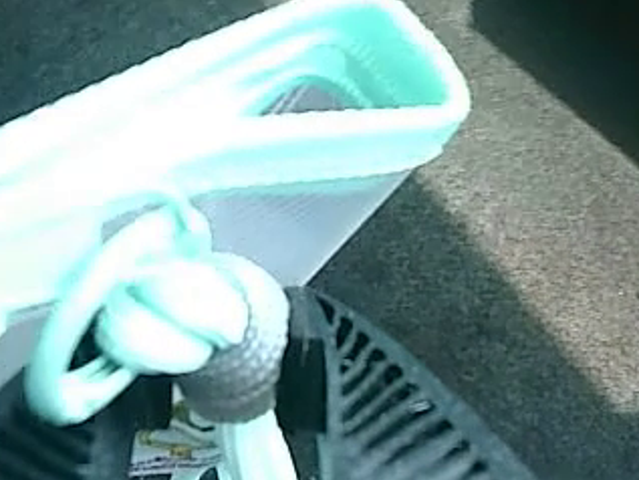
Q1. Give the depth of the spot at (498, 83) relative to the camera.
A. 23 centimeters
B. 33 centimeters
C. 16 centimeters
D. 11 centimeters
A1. B

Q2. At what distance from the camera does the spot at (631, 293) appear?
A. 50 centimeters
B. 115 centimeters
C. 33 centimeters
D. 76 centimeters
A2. C

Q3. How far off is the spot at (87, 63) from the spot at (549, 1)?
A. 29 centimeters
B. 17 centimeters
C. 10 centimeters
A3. B

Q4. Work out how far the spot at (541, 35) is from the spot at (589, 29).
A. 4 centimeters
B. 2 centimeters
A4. B

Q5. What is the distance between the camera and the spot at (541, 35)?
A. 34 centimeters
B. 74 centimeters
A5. A

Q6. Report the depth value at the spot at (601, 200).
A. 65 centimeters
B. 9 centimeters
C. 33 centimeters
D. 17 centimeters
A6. C

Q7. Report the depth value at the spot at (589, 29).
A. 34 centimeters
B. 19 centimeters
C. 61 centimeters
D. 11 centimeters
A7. A

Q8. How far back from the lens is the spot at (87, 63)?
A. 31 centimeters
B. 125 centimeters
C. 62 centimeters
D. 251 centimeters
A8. A

